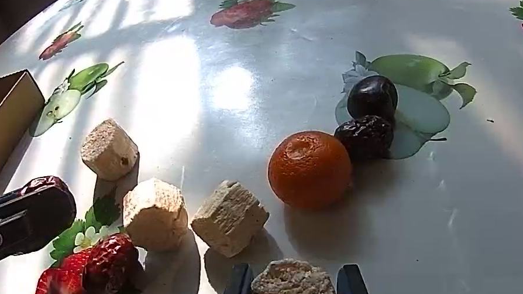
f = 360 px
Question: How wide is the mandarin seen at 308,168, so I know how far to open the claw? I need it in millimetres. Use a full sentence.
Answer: The mandarin seen at 308,168 is approximately 33 mm in width.

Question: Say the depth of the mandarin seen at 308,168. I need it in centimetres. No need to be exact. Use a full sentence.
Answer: The mandarin seen at 308,168 appears at a camera distance of 13 cm.

